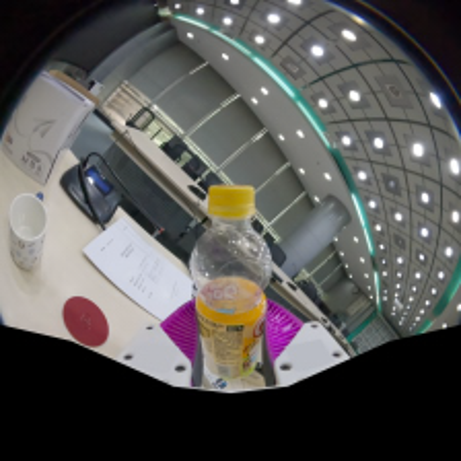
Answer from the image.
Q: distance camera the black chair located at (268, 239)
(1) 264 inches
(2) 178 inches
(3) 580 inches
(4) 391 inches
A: 1
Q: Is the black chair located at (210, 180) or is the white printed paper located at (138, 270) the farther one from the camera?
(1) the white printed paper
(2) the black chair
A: 2
